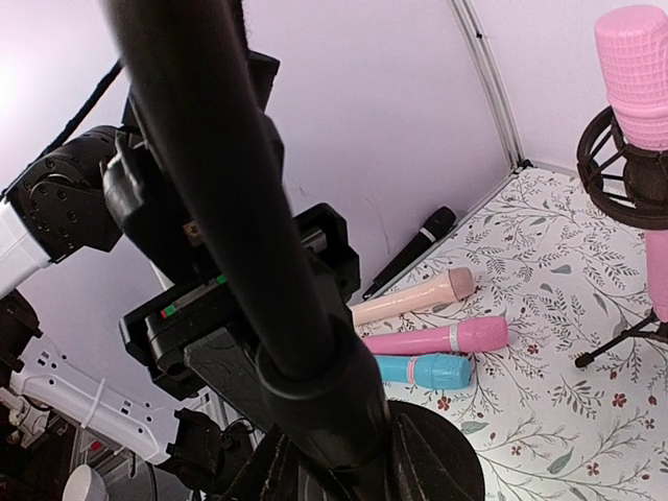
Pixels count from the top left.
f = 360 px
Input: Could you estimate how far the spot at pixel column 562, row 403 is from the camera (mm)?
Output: About 306 millimeters
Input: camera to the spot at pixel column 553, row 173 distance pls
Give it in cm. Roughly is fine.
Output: About 58 centimeters
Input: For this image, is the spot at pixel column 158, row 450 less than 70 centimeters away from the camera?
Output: Yes
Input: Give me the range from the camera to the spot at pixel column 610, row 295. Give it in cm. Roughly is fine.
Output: About 36 centimeters
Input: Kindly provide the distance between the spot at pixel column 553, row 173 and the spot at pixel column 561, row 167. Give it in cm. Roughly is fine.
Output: About 3 centimeters
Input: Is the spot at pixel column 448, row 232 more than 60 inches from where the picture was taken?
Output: No
